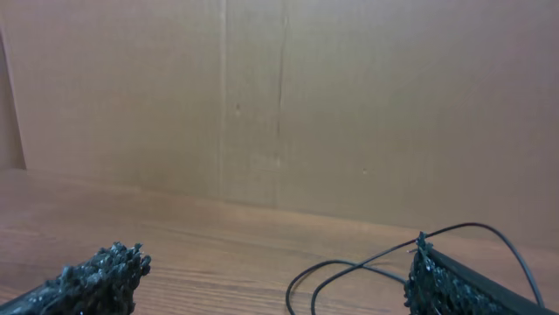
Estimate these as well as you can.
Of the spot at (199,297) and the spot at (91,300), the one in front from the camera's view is the spot at (91,300).
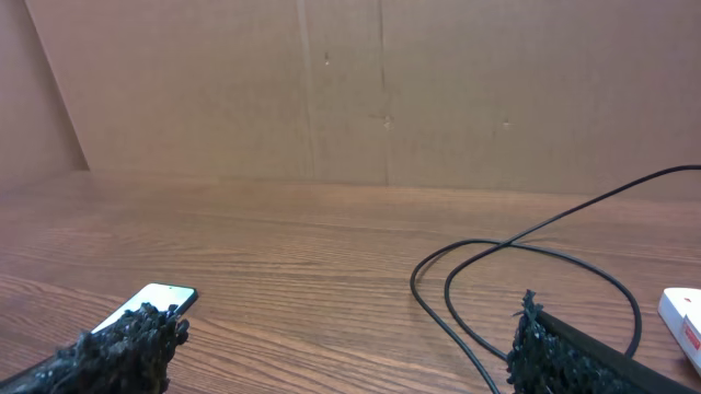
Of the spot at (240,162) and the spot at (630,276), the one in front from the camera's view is the spot at (630,276).
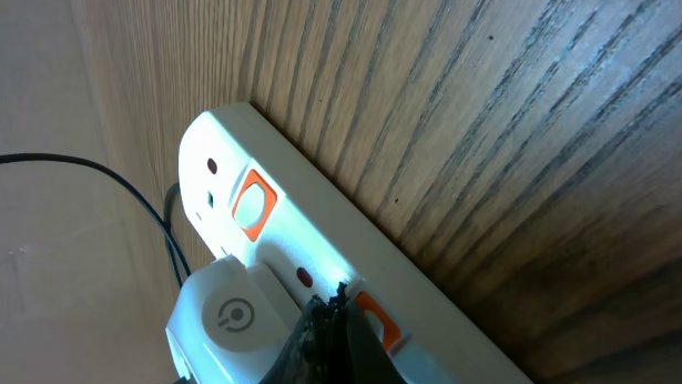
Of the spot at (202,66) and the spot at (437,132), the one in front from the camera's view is the spot at (437,132).
